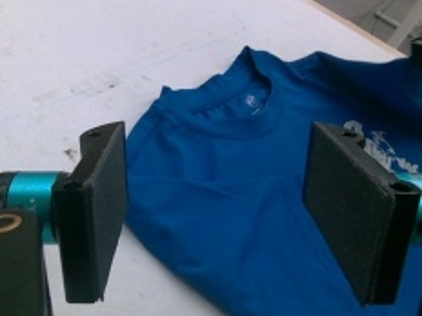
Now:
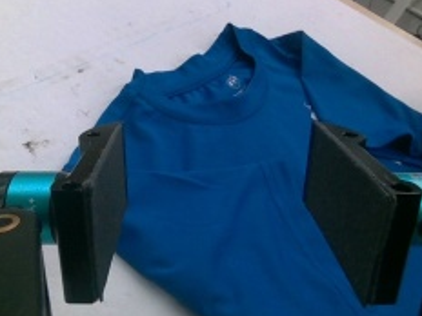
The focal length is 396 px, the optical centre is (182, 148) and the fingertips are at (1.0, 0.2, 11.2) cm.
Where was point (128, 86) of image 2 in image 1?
[157, 101]
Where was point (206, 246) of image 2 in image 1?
[231, 249]
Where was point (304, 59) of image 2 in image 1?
[317, 81]
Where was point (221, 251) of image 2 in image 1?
[244, 254]
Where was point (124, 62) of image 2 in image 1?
[151, 80]
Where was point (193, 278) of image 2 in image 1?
[221, 277]
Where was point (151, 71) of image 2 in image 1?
[177, 89]
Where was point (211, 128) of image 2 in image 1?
[233, 142]
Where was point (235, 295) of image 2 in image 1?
[259, 293]
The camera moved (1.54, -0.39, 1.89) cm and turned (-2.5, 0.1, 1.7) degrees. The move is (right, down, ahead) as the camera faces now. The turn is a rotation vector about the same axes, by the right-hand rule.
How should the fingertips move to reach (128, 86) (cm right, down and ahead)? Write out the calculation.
Same point in image 1: (157, 101)
Lens distortion: small
Without the rotation = (157, 101) rotated by (2.5, -0.1, -1.7) degrees = (155, 84)
Shift in x = 155 - 128 = 27 px
Pixels from centre = 155 - 182 = -27 px
Depth = (focal length * move right - pixels from centre * move ahead) / shift = (396 * 1.54 - (-27) * 1.89) / 27 = (609.84 - (-51.03)) / 27 = 660.87 / 27 = 24.5 cm
Right of the camera = (x - centre x) * depth / focal length = (128 - 182) * 24.5 / 396 = -3.3 cm
Down from the camera = (y - centre y) * depth / focal length = (86 - 148) * 24.5 / 396 = -3.8 cm
From the fingertips = (right, down, depth) - fingertips = (-3.3, -3.8, 24.5) - (1.0, 0.2, 11.2) = (-4.3, -4.0, 13.3) cm
Between the fingers? no
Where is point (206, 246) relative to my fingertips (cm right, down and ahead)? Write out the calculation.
Same point in image 1: (231, 249)
Lens distortion: small
Without the rotation = (231, 249) rotated by (2.5, -0.1, -1.7) degrees = (233, 229)
Shift in x = 233 - 206 = 27 px
Pixels from centre = 233 - 182 = 51 px
Depth = (focal length * move right - pixels from centre * move ahead) / shift = (396 * 1.54 - 51 * 1.89) / 27 = (609.84 - 96.39) / 27 = 513.45 / 27 = 19.0 cm
Right of the camera = (x - centre x) * depth / focal length = (206 - 182) * 19.0 / 396 = 1.2 cm
Down from the camera = (y - centre y) * depth / focal length = (246 - 148) * 19.0 / 396 = 4.7 cm
From the fingertips = (right, down, depth) - fingertips = (1.2, 4.7, 19.0) - (1.0, 0.2, 11.2) = (0.2, 4.5, 7.8) cm
Between the fingers? no
